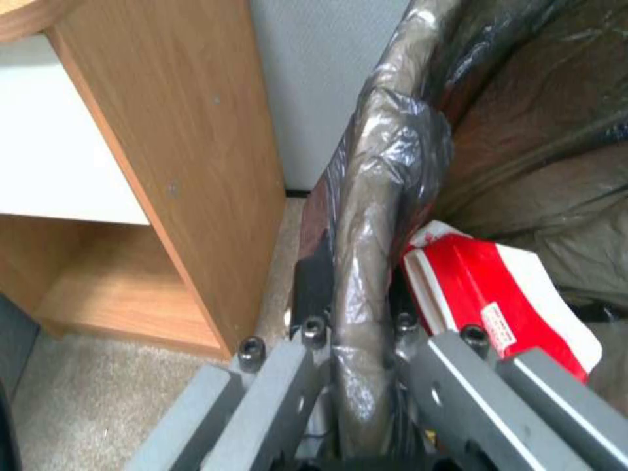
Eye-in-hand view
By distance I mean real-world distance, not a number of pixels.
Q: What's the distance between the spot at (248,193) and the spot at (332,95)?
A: 18.1 centimeters.
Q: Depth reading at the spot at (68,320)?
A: 47.1 centimeters.
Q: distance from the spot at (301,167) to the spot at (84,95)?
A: 42.7 centimeters.
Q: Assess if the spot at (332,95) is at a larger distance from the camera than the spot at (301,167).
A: No.
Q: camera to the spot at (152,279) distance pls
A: 50.0 centimeters.
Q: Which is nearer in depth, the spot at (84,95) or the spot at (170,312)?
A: The spot at (84,95).
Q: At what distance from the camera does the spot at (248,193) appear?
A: 50.2 centimeters.
